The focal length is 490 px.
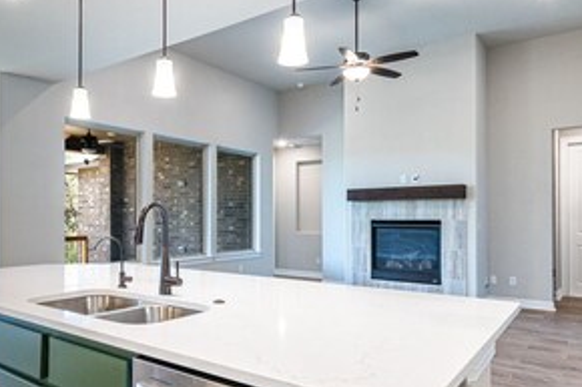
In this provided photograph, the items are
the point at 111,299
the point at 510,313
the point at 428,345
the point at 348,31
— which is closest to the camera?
the point at 428,345

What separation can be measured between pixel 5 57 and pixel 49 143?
980 mm

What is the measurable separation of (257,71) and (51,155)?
350 centimetres

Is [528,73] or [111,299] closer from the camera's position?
[111,299]

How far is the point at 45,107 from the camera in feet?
15.9

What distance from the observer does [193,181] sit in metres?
7.03

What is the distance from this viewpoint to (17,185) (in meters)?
4.49

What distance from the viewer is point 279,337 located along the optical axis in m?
1.37

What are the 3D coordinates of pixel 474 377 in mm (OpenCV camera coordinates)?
(496, 518, 1395)

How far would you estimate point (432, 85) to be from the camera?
6.37m

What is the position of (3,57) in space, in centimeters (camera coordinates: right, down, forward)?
(-255, -119, 411)

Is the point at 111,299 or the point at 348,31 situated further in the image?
the point at 348,31

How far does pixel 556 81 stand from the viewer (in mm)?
6346

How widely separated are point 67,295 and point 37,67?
3.21m

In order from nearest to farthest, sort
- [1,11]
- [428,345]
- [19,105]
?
[428,345]
[1,11]
[19,105]

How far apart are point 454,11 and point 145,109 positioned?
3657 millimetres

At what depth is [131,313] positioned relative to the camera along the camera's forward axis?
204 centimetres

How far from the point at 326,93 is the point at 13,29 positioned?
5252 mm

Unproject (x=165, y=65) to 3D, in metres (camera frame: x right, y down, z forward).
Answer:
(-0.62, -0.61, 2.33)

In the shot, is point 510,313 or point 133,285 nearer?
point 510,313

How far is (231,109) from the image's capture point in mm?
7485

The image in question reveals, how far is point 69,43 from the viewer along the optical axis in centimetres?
383

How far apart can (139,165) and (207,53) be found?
1.77 meters
